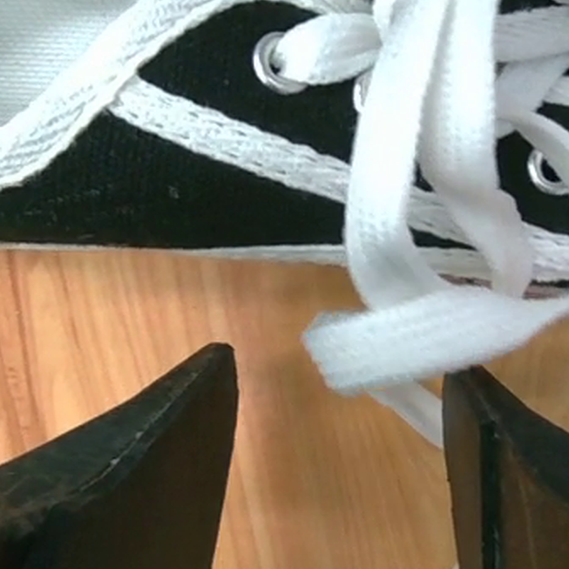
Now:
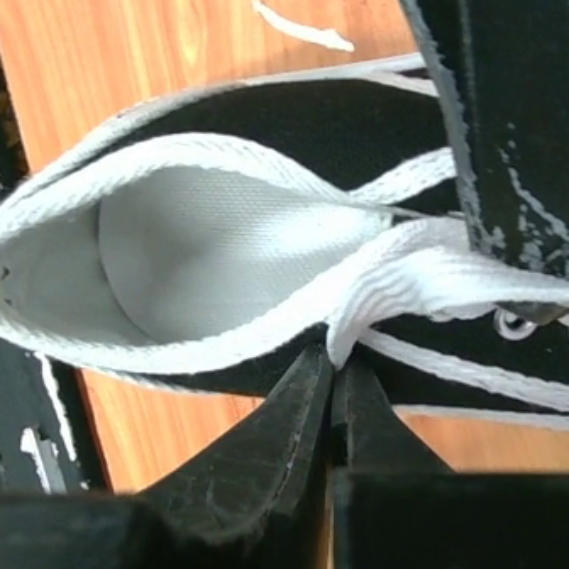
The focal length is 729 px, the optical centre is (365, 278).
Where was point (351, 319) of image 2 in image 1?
[158, 39]
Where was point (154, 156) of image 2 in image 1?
out of view
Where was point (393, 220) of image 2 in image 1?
out of view
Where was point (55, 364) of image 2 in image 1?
out of view
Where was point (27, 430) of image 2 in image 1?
out of view
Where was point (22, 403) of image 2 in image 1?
out of view
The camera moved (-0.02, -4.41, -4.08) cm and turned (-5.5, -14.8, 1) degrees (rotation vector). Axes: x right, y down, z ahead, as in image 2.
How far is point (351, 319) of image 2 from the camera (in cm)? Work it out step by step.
Match in image 1: (158, 39)
Lens distortion: small
Corrected for the turn = (158, 39) rotated by (5.5, 14.8, -1) degrees = (343, -28)
Shift in y = -28 - 319 = -347 px
Pixels from centre = -28 - 278 = -306 px
Depth = (focal length · move down - pixels from centre · move ahead) / shift = (729 · (-4.41) - (-306) · (-4.08)) / (-347) = (-3214.89 - 1248.48) / (-347) = -4463.37 / (-347) = 12.9 cm
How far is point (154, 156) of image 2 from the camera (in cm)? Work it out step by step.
Match in image 1: out of view, so can't triangulate
Depth ≈ 13.6 cm
